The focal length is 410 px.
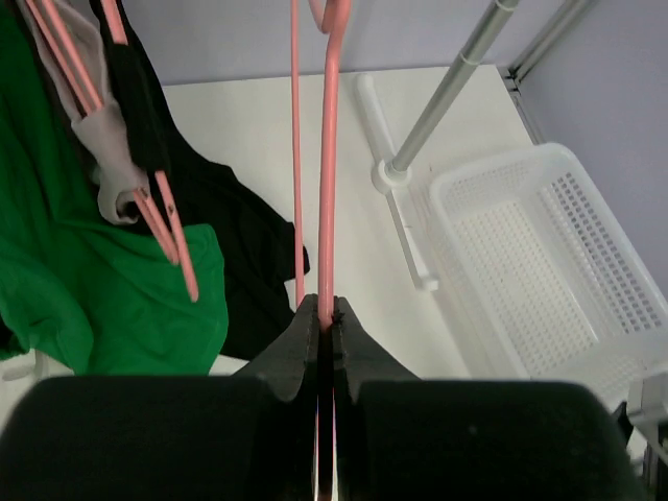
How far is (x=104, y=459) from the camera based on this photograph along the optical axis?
0.099 feet

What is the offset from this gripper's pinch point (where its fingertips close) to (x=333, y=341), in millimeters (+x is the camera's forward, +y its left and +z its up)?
(-47, -1, -3)

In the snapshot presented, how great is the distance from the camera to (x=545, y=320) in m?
0.610

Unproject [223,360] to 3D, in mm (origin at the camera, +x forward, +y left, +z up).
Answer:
(494, 136, -129)

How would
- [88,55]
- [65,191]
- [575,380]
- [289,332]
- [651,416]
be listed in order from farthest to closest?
1. [575,380]
2. [65,191]
3. [88,55]
4. [651,416]
5. [289,332]

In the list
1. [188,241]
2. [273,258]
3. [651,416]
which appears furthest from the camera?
[273,258]

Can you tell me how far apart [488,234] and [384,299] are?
21.0 cm

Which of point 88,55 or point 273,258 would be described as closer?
point 88,55

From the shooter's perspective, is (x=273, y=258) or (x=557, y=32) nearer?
(x=273, y=258)

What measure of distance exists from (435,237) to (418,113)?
10.23 inches

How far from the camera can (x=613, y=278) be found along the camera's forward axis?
0.590 meters

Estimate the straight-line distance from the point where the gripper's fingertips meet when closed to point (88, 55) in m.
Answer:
0.246

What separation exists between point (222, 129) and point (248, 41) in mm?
130

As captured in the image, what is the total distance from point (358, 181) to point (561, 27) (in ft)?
1.544

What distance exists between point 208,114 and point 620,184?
68.4cm

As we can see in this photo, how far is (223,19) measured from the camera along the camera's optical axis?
530 mm

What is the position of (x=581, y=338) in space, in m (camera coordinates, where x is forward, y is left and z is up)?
(0.616, -0.376, -0.129)

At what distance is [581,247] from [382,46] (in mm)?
449

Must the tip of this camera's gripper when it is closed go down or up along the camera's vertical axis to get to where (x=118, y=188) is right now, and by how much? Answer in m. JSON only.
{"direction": "up", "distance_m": 0.057}

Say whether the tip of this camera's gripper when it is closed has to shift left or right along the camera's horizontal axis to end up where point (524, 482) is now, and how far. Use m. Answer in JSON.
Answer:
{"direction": "right", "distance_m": 0.016}

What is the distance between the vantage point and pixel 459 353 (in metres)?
0.567

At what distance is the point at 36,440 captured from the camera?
0.031 metres

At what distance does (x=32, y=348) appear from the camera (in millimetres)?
429

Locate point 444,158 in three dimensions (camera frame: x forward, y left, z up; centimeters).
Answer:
(68.0, -18.2, 16.1)

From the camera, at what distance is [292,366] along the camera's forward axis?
8.4 cm

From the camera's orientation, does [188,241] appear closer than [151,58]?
Yes

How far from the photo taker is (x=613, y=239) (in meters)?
0.579
